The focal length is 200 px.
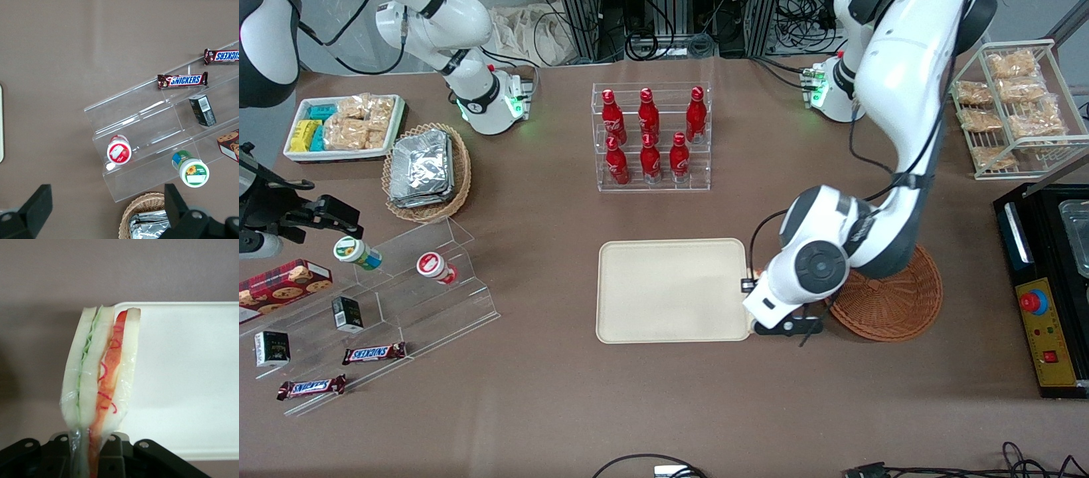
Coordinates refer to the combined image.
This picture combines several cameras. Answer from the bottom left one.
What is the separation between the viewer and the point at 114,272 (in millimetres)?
249

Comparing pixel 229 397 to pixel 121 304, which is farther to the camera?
pixel 229 397

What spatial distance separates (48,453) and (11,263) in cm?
23.6

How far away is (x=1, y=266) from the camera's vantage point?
23.7cm

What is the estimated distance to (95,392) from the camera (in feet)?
0.39

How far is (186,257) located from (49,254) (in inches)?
6.74

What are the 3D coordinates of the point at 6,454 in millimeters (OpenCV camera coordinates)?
(-59, 50, 98)

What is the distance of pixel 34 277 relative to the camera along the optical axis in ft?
0.80

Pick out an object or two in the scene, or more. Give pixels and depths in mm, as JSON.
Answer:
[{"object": "sandwich", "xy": [100, 383], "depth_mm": 121}]

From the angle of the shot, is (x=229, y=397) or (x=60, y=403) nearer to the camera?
(x=60, y=403)

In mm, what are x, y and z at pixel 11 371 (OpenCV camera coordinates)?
(-161, 19, 281)

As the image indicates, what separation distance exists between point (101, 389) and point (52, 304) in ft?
0.59

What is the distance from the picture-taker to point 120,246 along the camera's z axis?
0.791ft

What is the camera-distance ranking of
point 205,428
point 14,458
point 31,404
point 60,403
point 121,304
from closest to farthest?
1. point 14,458
2. point 60,403
3. point 121,304
4. point 31,404
5. point 205,428

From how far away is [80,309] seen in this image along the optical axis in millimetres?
261

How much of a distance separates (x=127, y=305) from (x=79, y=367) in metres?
0.16

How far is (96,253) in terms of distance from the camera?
241 mm

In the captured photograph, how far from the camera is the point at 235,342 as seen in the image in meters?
0.29
